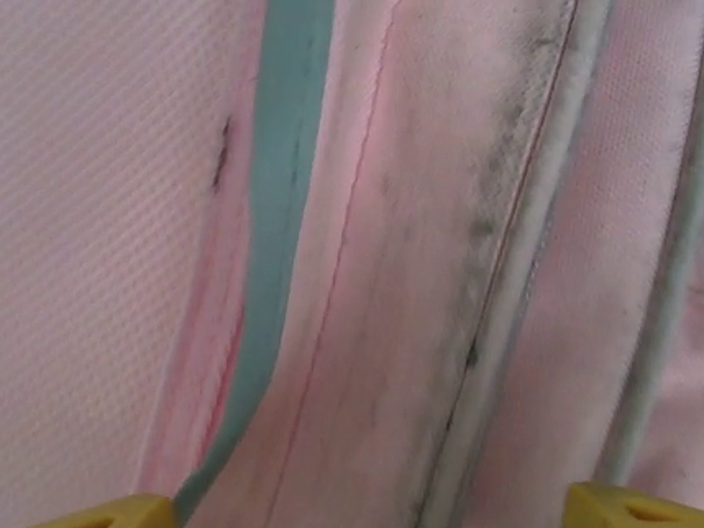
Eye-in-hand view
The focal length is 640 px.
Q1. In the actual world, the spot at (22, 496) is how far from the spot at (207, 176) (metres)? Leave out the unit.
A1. 0.061

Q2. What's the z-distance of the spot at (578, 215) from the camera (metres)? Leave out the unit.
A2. 0.110

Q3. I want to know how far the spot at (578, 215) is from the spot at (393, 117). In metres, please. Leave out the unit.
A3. 0.036

